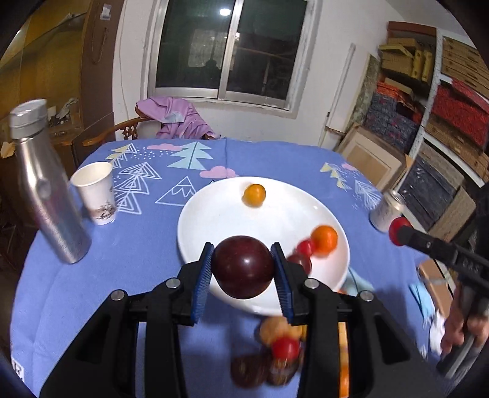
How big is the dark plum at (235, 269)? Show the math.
True span ≈ 3.4 cm
Endpoints: (216, 279), (270, 252)
Span in pixels = sqrt((270 - 216)^2 + (279 - 252)^2) = 60 px
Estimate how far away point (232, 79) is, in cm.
119.3
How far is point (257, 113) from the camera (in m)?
1.28
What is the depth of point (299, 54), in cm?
108.5
